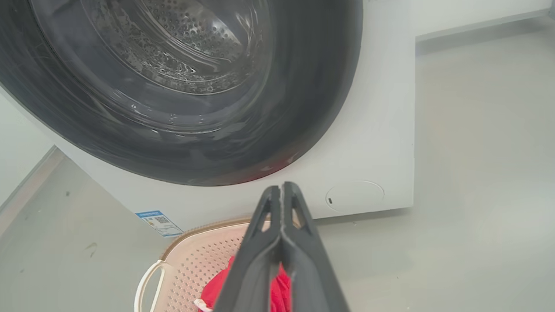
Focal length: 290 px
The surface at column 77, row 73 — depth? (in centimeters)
It's about 39.0 cm away.
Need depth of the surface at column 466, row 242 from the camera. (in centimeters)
The depth is 50.3 cm.
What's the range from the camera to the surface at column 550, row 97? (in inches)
It's about 26.3 in away.
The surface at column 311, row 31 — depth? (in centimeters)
The surface at column 311, row 31 sits about 30.9 cm away.
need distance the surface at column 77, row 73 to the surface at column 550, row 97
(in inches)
Roughly 38.2 in in a straight line.
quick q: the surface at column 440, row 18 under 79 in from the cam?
Yes.
